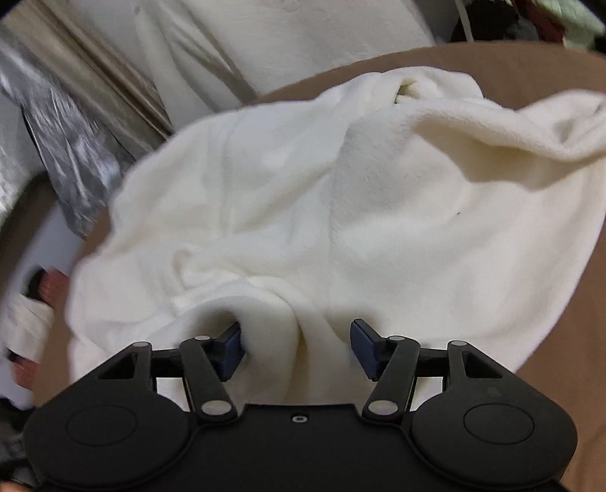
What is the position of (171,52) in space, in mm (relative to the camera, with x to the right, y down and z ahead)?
(-392, -661, 610)

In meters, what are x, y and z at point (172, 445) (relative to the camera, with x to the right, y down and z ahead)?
(-0.025, 0.035, 0.043)

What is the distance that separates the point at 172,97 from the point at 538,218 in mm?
980

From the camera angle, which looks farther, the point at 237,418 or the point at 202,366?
the point at 202,366

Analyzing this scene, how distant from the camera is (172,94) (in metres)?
0.720

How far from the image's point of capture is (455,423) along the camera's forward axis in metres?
0.047

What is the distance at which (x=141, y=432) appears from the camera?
0.044 metres

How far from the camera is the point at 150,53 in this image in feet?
2.033

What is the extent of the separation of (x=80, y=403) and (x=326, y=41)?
74.8 cm

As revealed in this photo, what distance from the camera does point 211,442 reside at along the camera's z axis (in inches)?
1.82

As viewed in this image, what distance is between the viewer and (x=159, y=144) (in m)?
1.058

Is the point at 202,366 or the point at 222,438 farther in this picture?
the point at 202,366

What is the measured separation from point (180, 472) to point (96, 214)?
117.9 cm

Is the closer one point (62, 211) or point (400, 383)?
point (400, 383)

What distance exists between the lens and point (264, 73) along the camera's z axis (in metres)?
0.558

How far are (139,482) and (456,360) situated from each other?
0.090 meters

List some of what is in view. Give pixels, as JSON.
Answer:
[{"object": "brown table", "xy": [568, 340]}]

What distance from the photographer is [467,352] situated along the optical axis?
0.258 feet
